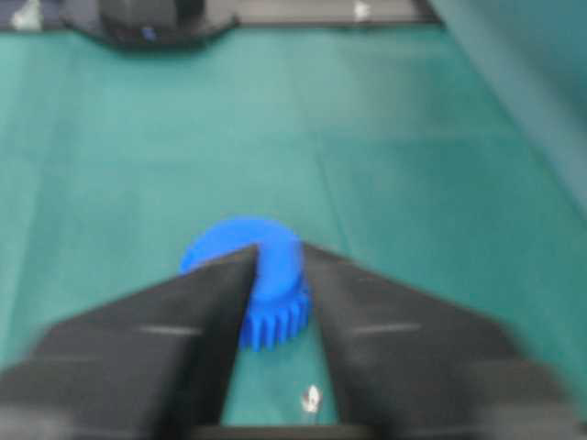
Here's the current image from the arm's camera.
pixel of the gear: <279, 273>
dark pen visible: NO
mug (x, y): not visible
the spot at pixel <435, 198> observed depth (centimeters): 48.1
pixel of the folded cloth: not in view
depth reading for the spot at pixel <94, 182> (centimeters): 47.2
